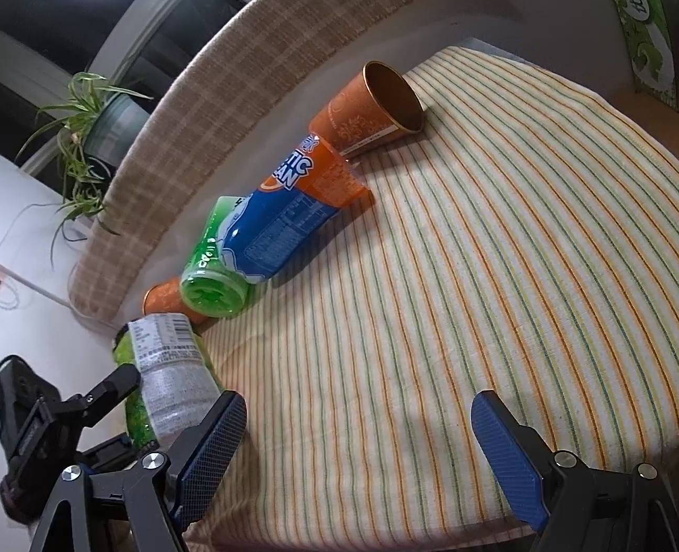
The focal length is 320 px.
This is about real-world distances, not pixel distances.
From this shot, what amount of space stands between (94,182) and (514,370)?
58.7 cm

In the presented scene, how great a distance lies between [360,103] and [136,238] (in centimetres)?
46.6

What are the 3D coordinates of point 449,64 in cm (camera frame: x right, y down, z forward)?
(10.8, -22.4, 26.9)

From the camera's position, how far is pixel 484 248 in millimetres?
156

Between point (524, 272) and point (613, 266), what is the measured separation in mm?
45

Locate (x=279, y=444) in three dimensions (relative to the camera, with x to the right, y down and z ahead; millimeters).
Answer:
(-40, 107, 186)

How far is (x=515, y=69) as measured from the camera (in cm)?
20.0

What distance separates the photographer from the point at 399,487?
0.406ft

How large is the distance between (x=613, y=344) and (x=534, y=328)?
0.037 meters

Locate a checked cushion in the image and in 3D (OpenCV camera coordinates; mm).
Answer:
[218,79], at (-155, -252, 334)

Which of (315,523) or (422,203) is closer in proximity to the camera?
(315,523)

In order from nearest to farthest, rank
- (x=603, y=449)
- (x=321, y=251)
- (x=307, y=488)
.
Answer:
(x=603, y=449) < (x=307, y=488) < (x=321, y=251)

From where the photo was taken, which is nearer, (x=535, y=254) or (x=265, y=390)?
(x=535, y=254)

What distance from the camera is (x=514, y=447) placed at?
70 mm

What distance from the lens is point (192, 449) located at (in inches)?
2.93

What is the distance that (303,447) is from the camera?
17.2 cm

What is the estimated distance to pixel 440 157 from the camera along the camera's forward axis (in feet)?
0.695

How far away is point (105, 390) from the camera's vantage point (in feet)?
0.479

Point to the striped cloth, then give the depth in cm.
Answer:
(521, 273), 13.5 cm
